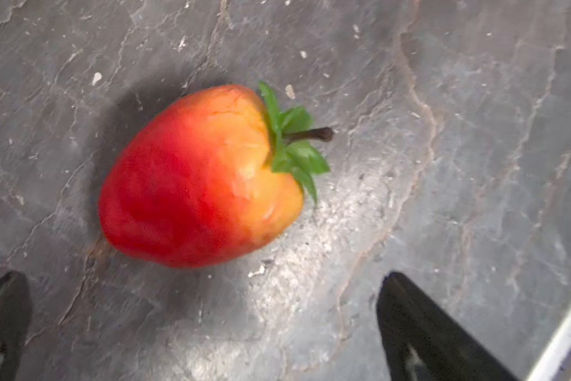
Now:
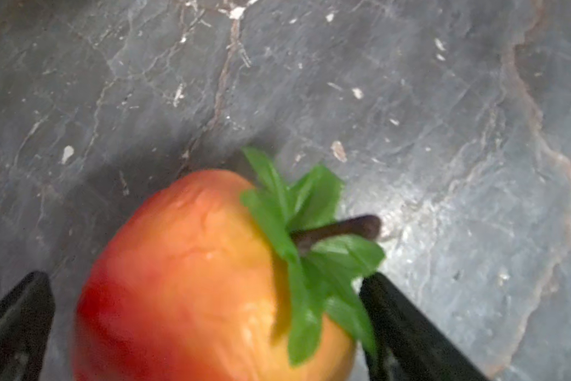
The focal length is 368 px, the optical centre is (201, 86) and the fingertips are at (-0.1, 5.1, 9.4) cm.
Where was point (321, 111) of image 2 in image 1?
[279, 63]
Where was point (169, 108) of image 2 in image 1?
[175, 52]
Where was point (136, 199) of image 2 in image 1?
[148, 114]
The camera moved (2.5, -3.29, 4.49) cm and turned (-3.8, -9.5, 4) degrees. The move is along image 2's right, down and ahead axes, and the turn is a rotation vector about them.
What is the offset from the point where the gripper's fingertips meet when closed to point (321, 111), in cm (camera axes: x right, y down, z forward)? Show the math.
Same point in image 1: (279, 63)
Lens distortion: small
With the camera's turn undone = (279, 63) rotated by (3.8, 9.5, -4) degrees = (344, 29)
Shift in y = 29 - 111 = -82 px
Pixels from centre = 29 - 86 = -57 px
Depth = (focal length × move down - pixels from centre × move ahead) / shift = (368 × (-3.29) - (-57) × 4.49) / (-82) = (-1210.72 - (-255.93)) / (-82) = -954.79 / (-82) = 11.6 cm
Right of the camera = (x - centre x) × depth / focal length = (321 - 201) × 11.6 / 368 = 3.8 cm
Down from the camera = (y - centre y) × depth / focal length = (111 - 86) × 11.6 / 368 = 0.8 cm
Offset = (right, down, depth) - fingertips = (3.8, 0.8, 11.6) - (-0.1, 5.1, 9.4) = (3.9, -4.3, 2.2) cm
Between the fingers? no
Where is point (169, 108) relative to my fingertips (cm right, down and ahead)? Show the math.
Same point in image 1: (175, 52)
Lens distortion: small
With the camera's turn undone = (175, 52) rotated by (3.8, 9.5, -4) degrees = (233, 27)
Shift in y = 27 - 108 = -81 px
Pixels from centre = 27 - 86 = -59 px
Depth = (focal length × move down - pixels from centre × move ahead) / shift = (368 × (-3.29) - (-59) × 4.49) / (-81) = (-1210.72 - (-264.91)) / (-81) = -945.81 / (-81) = 11.7 cm
Right of the camera = (x - centre x) × depth / focal length = (169 - 201) × 11.7 / 368 = -1.0 cm
Down from the camera = (y - centre y) × depth / focal length = (108 - 86) × 11.7 / 368 = 0.7 cm
Offset = (right, down, depth) - fingertips = (-1.0, 0.7, 11.7) - (-0.1, 5.1, 9.4) = (-0.9, -4.4, 2.3) cm
Between the fingers? no
